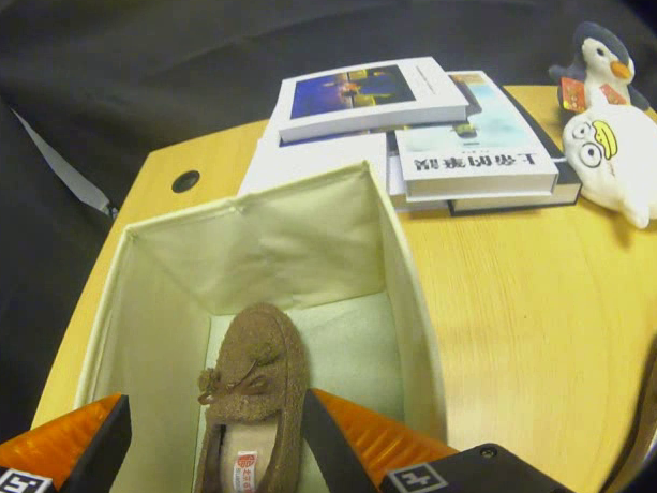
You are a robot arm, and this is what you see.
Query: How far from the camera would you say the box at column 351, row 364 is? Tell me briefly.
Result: Depth: 302 mm.
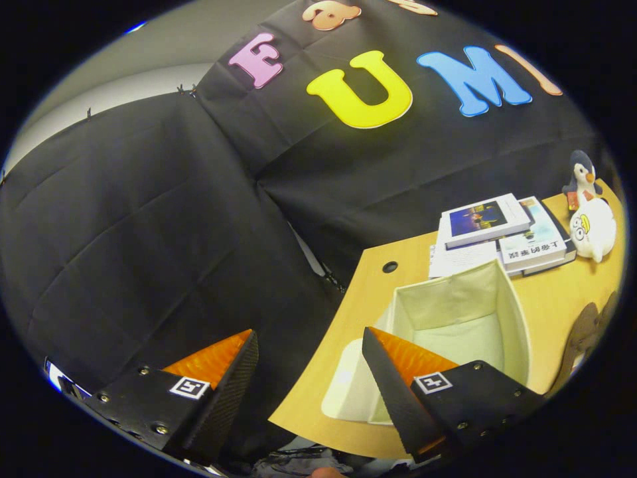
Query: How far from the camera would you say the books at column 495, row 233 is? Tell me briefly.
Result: Depth: 387 mm.
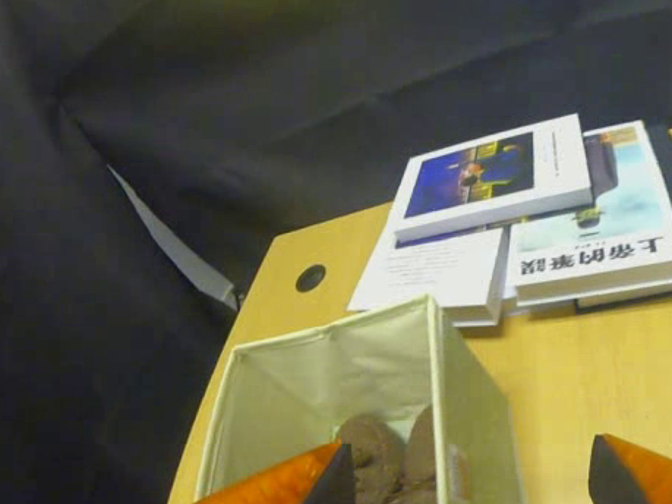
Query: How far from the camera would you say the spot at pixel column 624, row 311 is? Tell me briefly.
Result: Depth: 401 mm.
